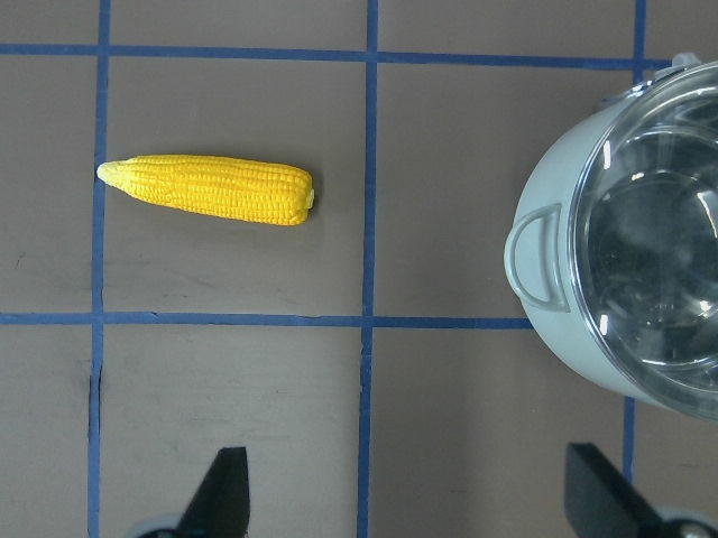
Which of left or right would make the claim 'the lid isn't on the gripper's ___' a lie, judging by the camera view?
Right.
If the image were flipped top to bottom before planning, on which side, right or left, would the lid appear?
Right.
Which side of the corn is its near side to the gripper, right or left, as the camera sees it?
Right.
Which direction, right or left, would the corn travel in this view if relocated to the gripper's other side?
Right.
